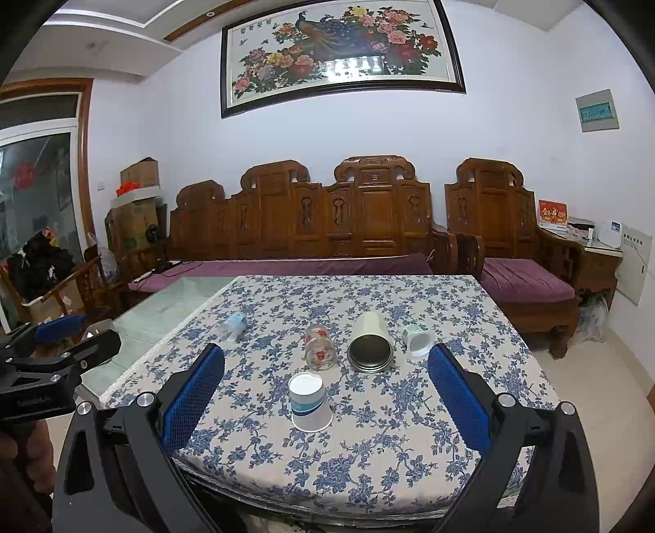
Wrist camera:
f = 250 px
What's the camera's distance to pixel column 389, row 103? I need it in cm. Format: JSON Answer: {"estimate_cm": 134.8}
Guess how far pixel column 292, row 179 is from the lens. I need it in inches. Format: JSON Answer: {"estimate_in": 65.2}
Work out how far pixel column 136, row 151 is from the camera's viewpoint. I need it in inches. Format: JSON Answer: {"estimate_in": 73.7}
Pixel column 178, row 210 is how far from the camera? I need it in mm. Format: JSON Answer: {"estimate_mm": 1903}
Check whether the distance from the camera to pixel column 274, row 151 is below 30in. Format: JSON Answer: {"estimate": false}
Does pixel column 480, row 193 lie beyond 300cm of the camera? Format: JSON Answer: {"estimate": false}
